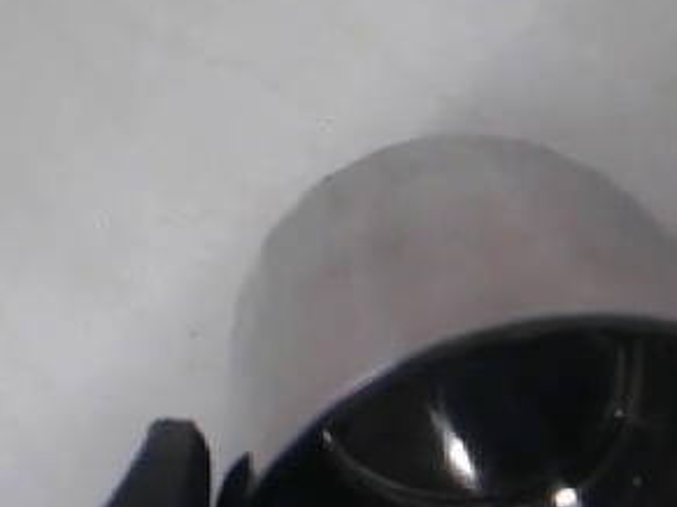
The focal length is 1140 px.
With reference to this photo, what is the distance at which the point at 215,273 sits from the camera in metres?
0.196

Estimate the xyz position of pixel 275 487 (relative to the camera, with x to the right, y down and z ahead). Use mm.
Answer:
(-6, 20, 101)

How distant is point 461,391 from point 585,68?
0.060m

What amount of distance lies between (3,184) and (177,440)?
101 millimetres

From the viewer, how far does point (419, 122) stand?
0.194 meters

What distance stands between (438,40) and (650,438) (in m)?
0.072

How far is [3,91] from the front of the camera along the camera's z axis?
0.196 metres

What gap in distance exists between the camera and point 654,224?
192 millimetres

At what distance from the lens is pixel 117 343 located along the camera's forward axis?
0.196 metres

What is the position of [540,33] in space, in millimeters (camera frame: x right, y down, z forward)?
(33, -36, 193)

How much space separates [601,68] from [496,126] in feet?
0.062

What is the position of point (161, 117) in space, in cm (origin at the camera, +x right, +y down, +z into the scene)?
(-3.0, -2.4, 19.5)

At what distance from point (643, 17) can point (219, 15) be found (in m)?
0.069

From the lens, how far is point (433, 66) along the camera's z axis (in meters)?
0.194

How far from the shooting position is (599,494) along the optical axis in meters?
0.162

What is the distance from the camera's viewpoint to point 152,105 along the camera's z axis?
0.195m

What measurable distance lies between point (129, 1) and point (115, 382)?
0.218 ft

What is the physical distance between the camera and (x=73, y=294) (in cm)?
19.6
